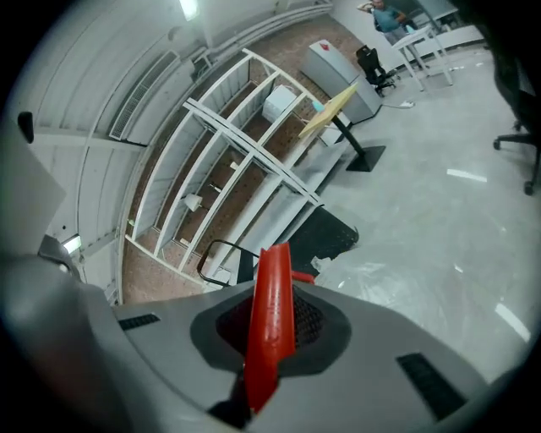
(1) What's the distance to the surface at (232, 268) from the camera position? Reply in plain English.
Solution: The surface at (232, 268) has a depth from the camera of 2.45 m.
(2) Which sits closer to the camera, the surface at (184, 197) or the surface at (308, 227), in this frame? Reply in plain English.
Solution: Between the surface at (308, 227) and the surface at (184, 197), the nearer to the camera turns out to be the surface at (308, 227).
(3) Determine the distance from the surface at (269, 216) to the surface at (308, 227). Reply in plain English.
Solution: The surface at (308, 227) lies at a distance from the surface at (269, 216) of about 1.15 m.
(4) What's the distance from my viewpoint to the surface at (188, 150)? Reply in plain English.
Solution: Along the camera's viewing axis, the surface at (188, 150) is 1.63 m out.
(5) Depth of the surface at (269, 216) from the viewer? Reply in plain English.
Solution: The camera sees the surface at (269, 216) at a depth of 2.27 m.
